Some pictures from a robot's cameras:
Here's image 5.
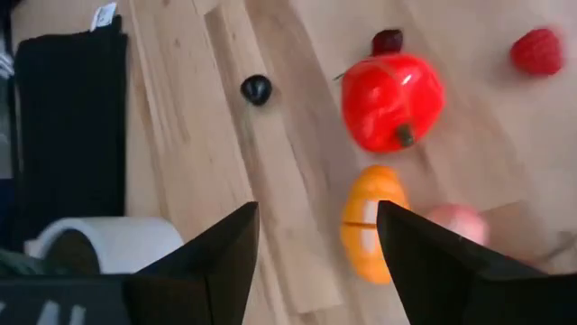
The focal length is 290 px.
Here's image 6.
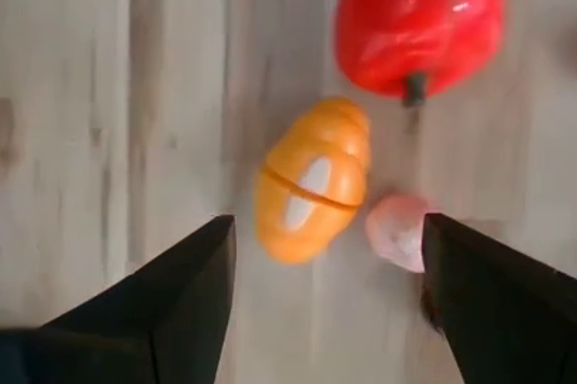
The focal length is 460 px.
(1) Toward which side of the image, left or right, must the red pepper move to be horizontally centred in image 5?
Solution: left
